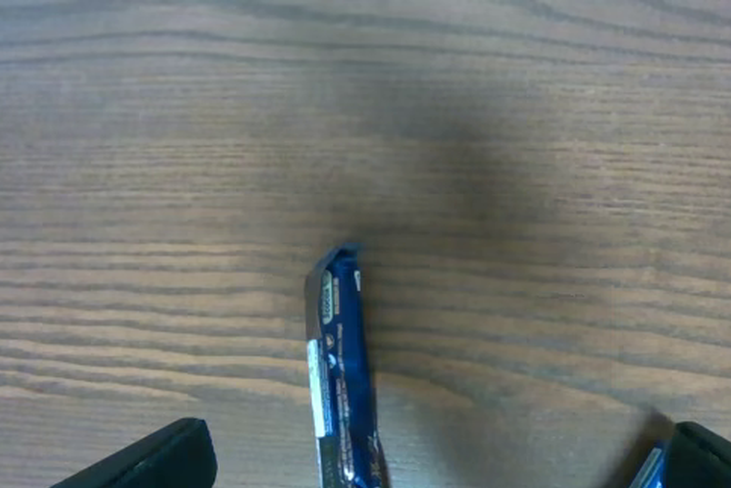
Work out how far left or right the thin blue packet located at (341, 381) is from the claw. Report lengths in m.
Should be 0.039 m to the left.

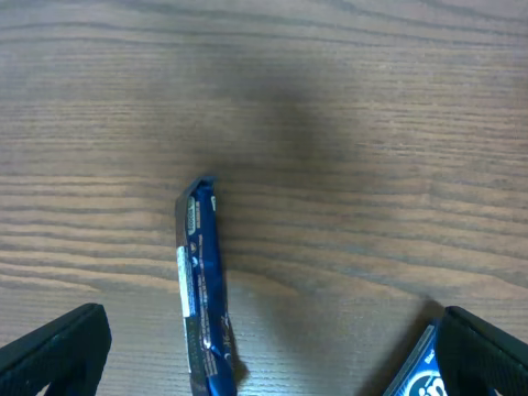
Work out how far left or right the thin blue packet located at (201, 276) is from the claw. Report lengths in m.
Should be 0.039 m to the left.

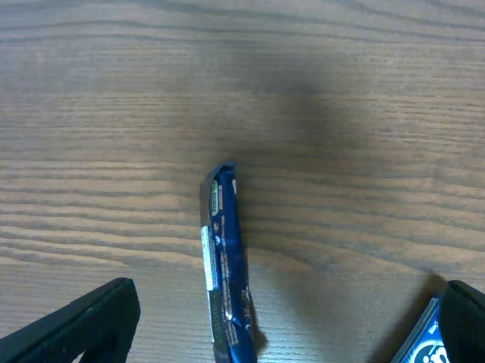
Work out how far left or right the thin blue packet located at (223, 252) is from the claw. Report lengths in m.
Should be 0.039 m to the left.

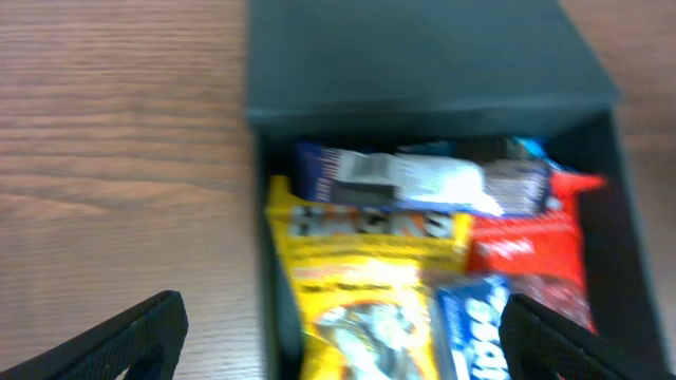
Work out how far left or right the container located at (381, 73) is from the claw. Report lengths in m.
Should be 0.022 m to the right.

